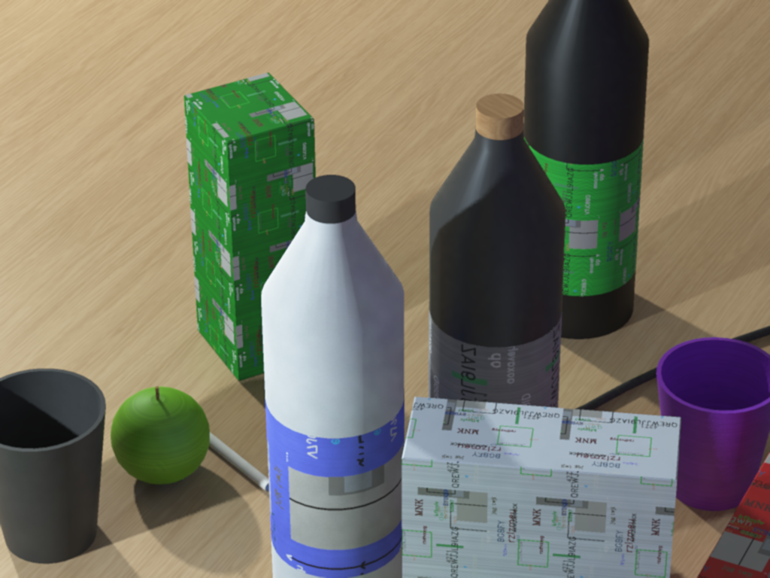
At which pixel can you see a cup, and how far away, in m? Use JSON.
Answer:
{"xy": [53, 476], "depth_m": 1.709}

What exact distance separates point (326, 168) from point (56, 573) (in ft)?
1.738

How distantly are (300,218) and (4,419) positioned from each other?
264 millimetres

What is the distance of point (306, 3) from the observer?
2393mm

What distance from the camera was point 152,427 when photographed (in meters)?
1.792

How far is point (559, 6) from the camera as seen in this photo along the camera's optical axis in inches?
72.40

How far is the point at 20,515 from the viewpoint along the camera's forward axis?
1735 millimetres

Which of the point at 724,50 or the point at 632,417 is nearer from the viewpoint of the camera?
the point at 632,417

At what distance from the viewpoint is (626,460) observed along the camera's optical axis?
59.24 inches

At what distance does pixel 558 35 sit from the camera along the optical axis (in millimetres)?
1838

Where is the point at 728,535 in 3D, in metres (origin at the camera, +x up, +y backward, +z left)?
(-0.154, -1.642, -0.215)

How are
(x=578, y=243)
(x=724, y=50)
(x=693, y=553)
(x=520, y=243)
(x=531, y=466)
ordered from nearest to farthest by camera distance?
(x=531, y=466) → (x=520, y=243) → (x=693, y=553) → (x=578, y=243) → (x=724, y=50)

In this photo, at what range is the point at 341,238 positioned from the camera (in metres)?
1.572

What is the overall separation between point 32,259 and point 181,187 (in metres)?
0.151

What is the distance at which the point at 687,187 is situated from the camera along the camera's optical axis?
7.011 feet

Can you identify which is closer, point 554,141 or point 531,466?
point 531,466

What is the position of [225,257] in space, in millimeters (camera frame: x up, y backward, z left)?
(22, -1876, 114)

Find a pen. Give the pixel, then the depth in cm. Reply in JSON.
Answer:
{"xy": [239, 462], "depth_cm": 183.9}

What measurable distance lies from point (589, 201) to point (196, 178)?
0.931ft
